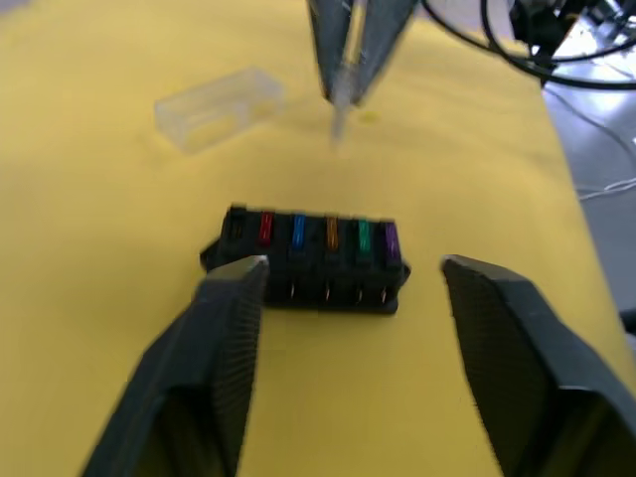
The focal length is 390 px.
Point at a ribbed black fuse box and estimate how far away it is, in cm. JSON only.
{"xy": [315, 257], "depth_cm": 18.9}
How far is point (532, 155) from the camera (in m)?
0.323
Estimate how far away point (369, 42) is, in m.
0.096
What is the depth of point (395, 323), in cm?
20.2
